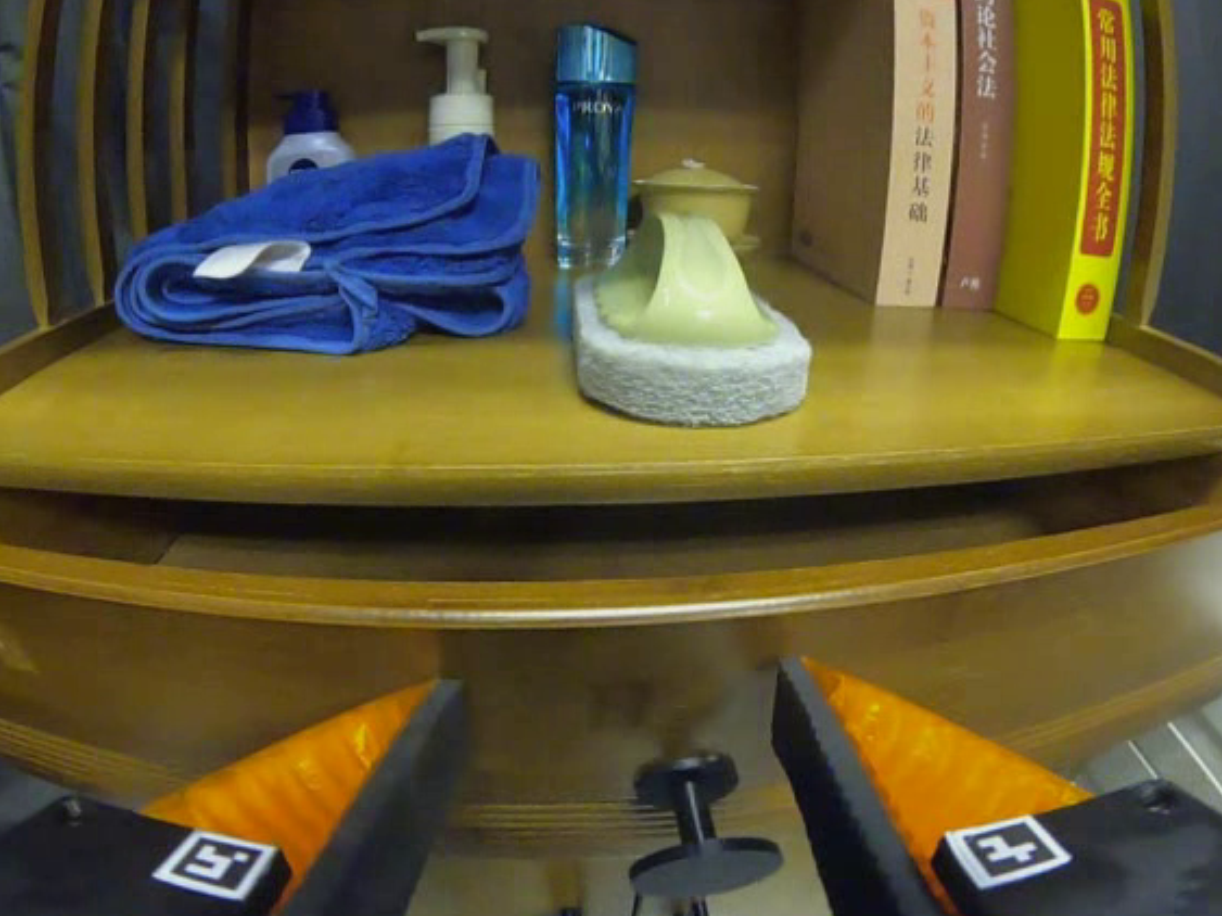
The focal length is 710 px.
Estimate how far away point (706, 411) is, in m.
0.21
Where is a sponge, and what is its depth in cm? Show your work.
Position in the image: (676, 383)
Edges: (576, 344), (806, 373)
Size in pixels = sqrt((806 - 576)^2 + (373 - 344)^2) = 232 px
Physical size: about 7.4 cm
Depth = focal length * physical size / size in pixels = 710 * 7.4 / 232 = 22.6 cm
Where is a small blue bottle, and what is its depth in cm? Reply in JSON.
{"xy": [589, 46], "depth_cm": 39.7}
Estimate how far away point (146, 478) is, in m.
0.18
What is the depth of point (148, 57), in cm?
29.7
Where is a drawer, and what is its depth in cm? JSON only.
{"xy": [135, 632], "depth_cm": 12.3}
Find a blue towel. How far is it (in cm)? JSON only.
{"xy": [415, 215], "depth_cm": 28.5}
